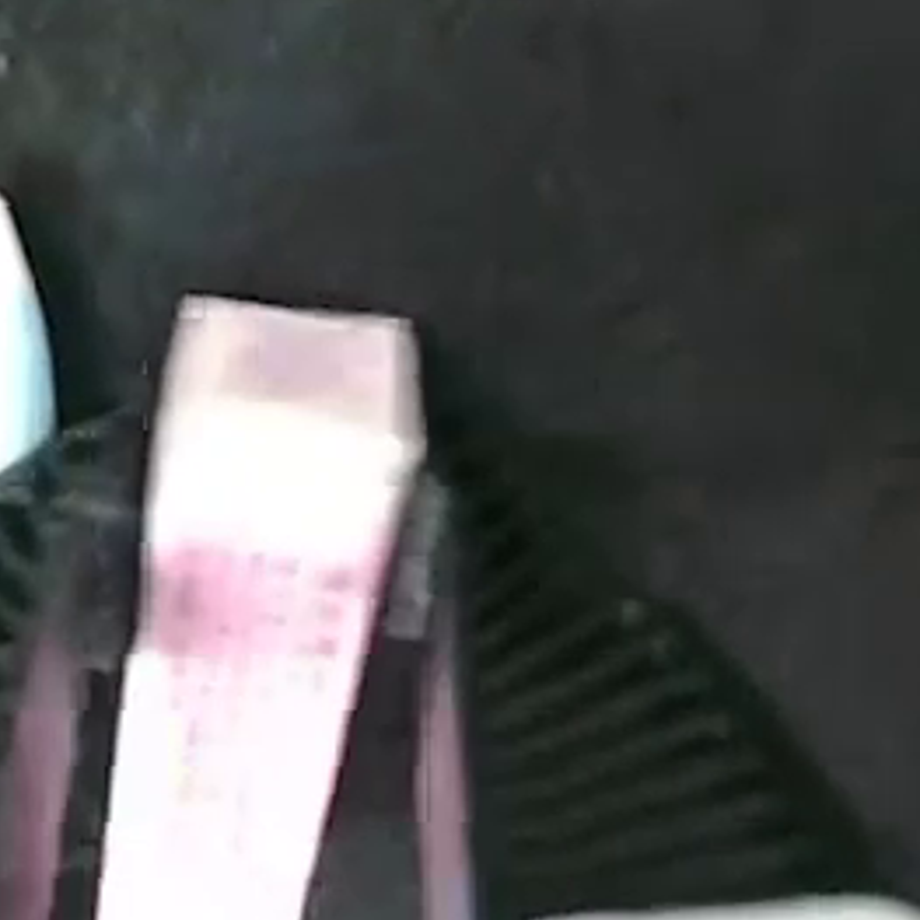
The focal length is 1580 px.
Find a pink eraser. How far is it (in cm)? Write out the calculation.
Location: (229, 767)
Endpoints: (129, 638), (365, 668)
Size in the image = sqrt((365 - 129)^2 + (668 - 638)^2) = 238 px
True size ≈ 1.8 cm
Distance from the camera = focal length * true size / size in the image = 1580 * 1.8 / 238 = 11.9 cm
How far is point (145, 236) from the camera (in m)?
0.118
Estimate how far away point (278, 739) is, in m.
0.125
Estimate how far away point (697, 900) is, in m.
0.083
